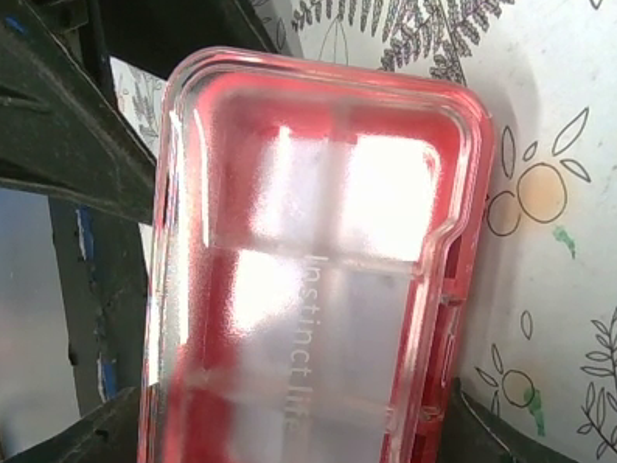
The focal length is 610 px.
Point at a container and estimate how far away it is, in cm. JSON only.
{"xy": [320, 187], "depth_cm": 12.2}
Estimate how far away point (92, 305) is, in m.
0.353
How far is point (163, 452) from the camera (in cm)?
13.2
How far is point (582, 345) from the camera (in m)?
0.124
